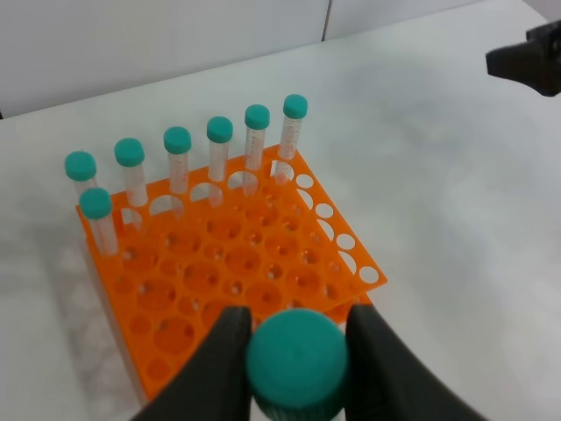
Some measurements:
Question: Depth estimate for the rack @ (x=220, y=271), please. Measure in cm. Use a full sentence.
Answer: From where the picture was taken, the rack @ (x=220, y=271) is about 42.2 cm away.

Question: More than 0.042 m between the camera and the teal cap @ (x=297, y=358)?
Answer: Yep

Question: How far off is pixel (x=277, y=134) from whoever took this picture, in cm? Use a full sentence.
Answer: The camera is separated from pixel (x=277, y=134) by 57.6 cm.

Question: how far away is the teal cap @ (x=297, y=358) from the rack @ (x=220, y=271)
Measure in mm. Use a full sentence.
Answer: The 3D distance between the rack @ (x=220, y=271) and the teal cap @ (x=297, y=358) comes to 323 mm.

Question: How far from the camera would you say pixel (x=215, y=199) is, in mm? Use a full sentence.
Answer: Pixel (x=215, y=199) sits 462 mm from the camera.

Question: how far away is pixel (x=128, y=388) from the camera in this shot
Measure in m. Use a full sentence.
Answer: From where the picture was taken, pixel (x=128, y=388) is about 0.402 m away.

